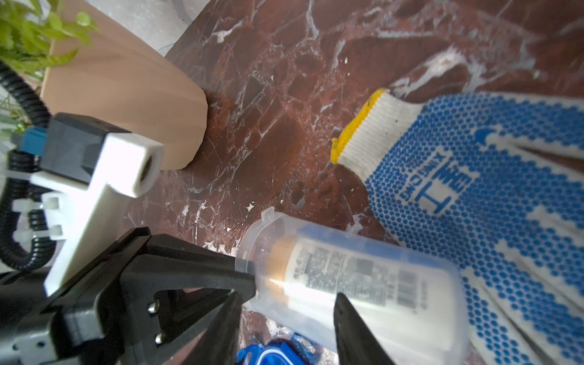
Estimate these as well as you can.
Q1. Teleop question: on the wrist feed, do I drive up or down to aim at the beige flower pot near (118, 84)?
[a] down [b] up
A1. [b]

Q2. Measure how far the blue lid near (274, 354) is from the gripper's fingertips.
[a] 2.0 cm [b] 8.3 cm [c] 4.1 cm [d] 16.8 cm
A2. [d]

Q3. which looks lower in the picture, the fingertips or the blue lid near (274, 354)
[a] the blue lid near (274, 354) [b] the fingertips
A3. [a]

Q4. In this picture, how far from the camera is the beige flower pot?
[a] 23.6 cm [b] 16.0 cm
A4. [a]

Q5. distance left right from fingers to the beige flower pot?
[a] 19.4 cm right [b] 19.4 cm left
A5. [b]

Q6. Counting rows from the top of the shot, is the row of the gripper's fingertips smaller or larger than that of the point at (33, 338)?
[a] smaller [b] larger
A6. [a]

